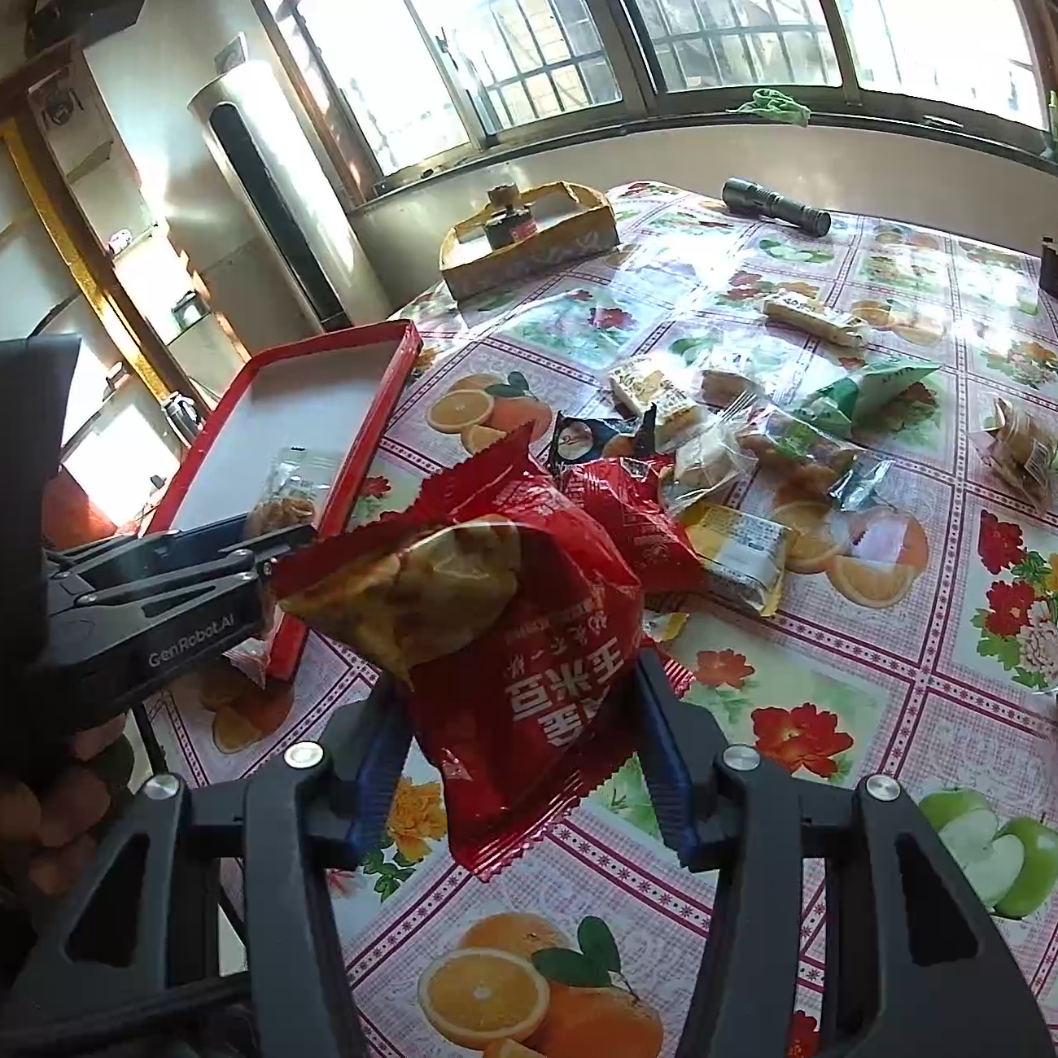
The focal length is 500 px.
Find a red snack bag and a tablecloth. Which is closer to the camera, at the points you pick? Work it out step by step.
Red snack bag: pixel (517, 642), depth ≈ 9.6 cm
Tablecloth: pixel (933, 652), depth ≈ 15.2 cm
Compare the depths: 9.6 < 15.2
Closer to the camera: red snack bag
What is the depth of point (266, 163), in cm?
129.5
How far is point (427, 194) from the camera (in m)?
1.539
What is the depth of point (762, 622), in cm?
19.5
